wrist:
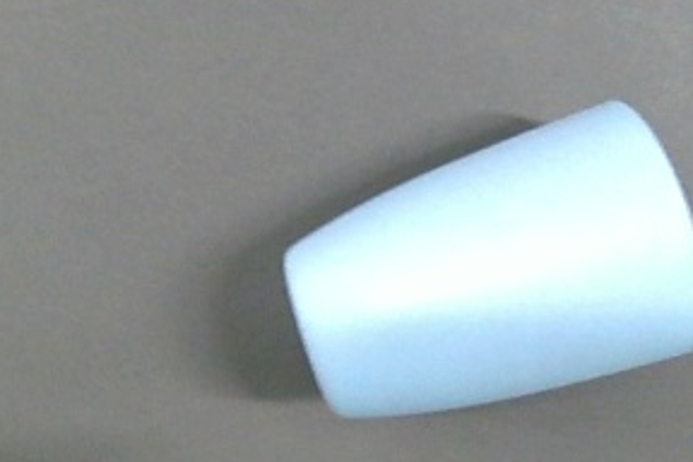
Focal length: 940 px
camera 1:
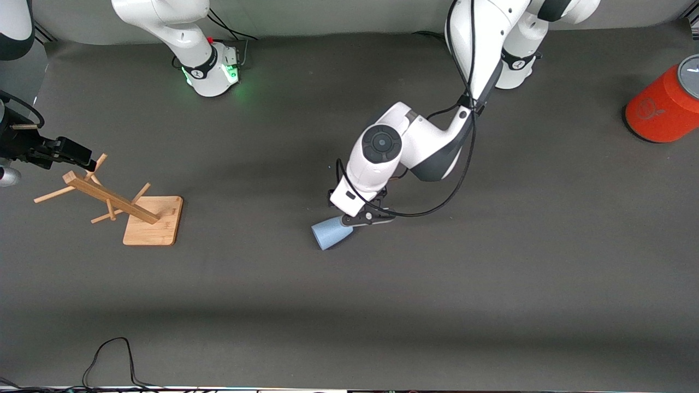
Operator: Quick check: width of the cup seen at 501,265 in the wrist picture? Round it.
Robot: Approx. 7 centimetres.
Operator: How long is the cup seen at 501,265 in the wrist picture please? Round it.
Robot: Approx. 11 centimetres.
